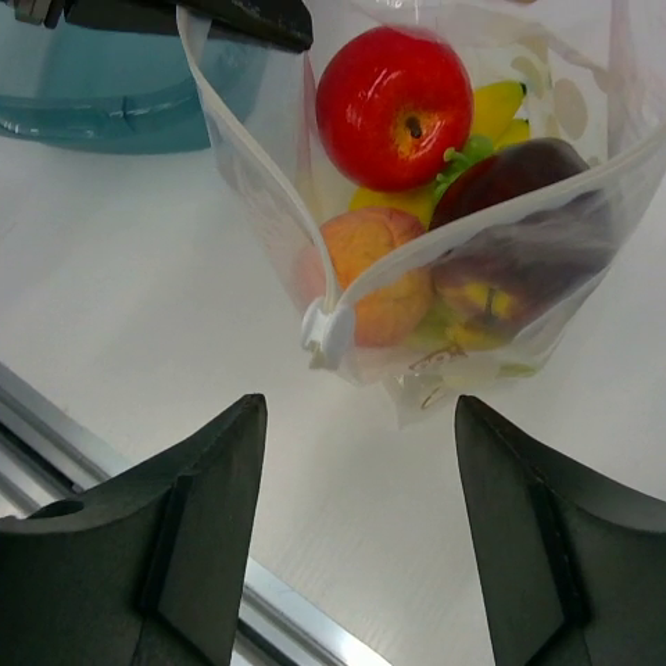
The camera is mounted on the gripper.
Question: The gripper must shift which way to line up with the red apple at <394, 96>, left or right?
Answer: right

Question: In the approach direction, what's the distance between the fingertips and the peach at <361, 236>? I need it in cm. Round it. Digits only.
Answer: 10

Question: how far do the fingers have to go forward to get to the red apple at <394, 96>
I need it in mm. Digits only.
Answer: 161

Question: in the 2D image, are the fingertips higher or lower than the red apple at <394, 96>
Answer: Lower

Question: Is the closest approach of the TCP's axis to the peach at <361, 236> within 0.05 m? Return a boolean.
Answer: True

